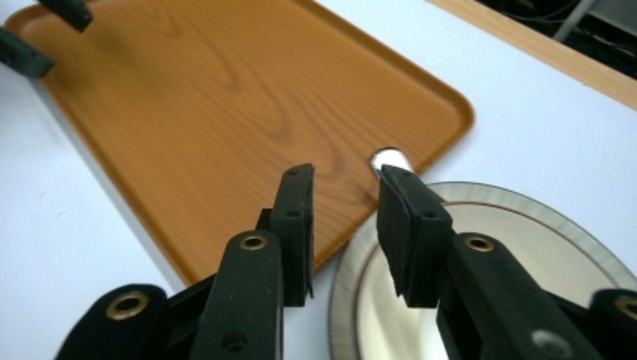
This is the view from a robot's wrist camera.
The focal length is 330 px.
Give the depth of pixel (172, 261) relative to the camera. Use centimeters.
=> 19.5 centimeters.
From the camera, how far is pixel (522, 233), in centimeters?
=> 15.7 centimeters.
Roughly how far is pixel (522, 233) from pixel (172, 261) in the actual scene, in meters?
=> 0.191 meters.
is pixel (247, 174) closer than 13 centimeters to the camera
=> Nope.
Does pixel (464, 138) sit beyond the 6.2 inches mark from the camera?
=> Yep.
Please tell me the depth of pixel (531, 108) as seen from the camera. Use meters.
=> 0.301 meters.
